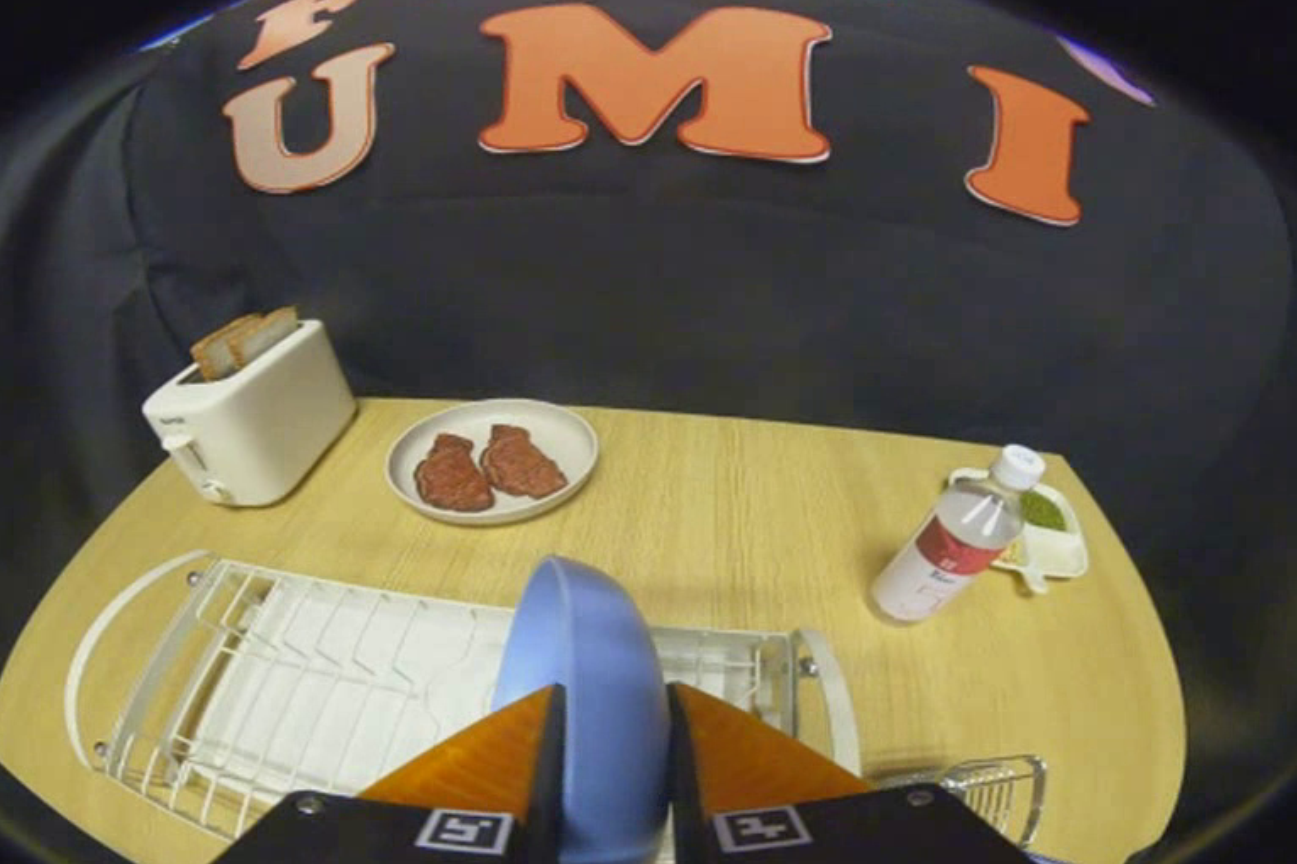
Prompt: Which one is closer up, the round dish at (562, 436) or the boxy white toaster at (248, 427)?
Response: Going with the boxy white toaster.

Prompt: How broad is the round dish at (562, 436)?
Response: I'd estimate 19.4 centimetres.

